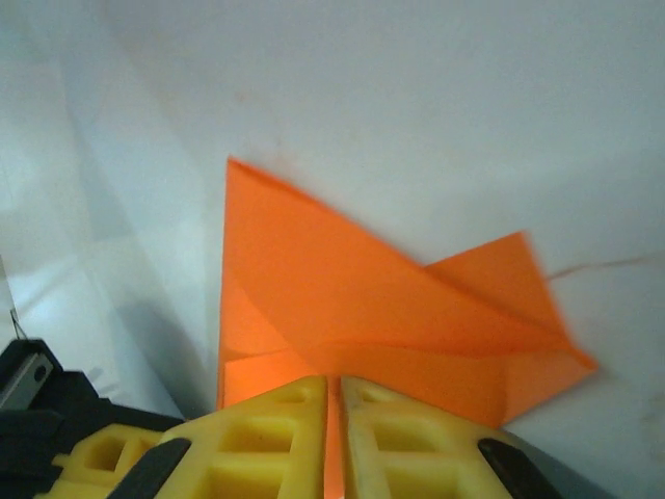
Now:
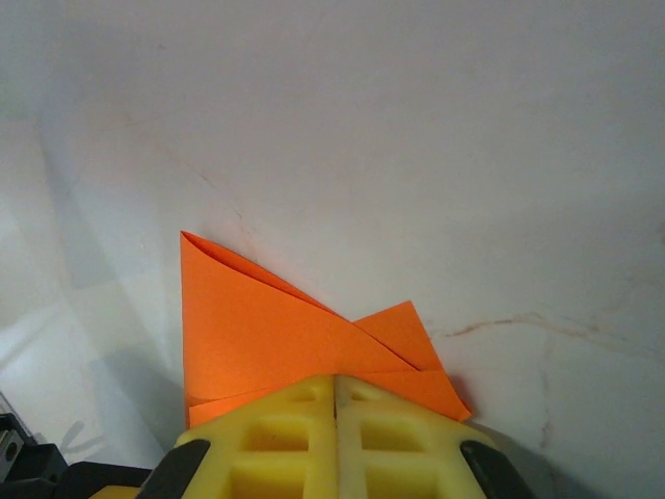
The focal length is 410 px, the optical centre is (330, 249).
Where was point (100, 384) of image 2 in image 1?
[118, 334]
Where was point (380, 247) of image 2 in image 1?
[457, 170]
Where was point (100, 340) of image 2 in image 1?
[119, 288]
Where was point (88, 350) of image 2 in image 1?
[107, 299]
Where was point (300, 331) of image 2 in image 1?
[346, 274]
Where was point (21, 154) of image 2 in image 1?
[40, 91]
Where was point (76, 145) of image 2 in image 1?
[97, 74]
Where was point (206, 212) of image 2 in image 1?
[239, 141]
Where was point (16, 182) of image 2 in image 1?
[35, 123]
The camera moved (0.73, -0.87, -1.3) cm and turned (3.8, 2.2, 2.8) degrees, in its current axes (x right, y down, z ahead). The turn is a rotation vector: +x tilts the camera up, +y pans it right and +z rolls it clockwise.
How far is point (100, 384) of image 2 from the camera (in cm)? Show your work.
Same point in image 1: (118, 334)
Lens distortion: small
Corrected for the turn = (118, 334) rotated by (-3.8, -2.2, -2.8) degrees = (99, 376)
Disparity in y = 376 - 384 = -8 px, too small to triangulate
Depth by eye ≈ 22.3 cm
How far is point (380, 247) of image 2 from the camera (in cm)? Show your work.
Same point in image 1: (457, 170)
Lens distortion: small
Corrected for the turn = (457, 170) rotated by (-3.8, -2.2, -2.8) degrees = (435, 193)
Disparity in x = 435 - 380 = 55 px
Pixels from centre = 435 - 330 = 105 px
Depth = (focal length × move right - pixels from centre × move ahead) / disparity = (410 × 0.73 - 105 × (-1.3)) / 55 = (299.3 - (-136.5)) / 55 = 435.8 / 55 = 7.9 cm
